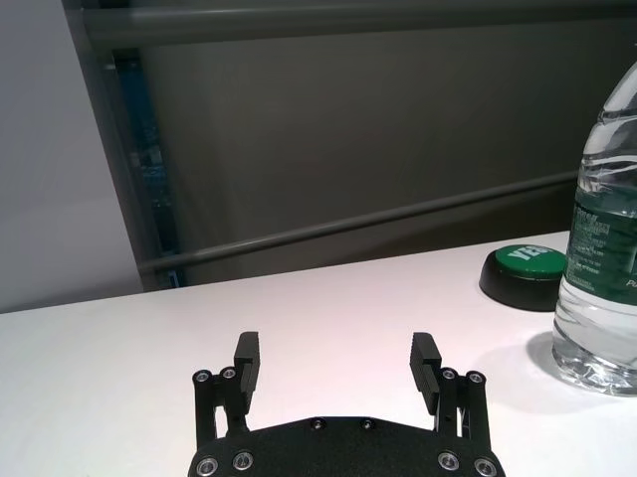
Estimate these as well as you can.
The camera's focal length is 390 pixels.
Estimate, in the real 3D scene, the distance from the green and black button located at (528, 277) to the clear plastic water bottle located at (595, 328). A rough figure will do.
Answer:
~11 cm
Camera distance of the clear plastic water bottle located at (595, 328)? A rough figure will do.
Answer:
~24 cm
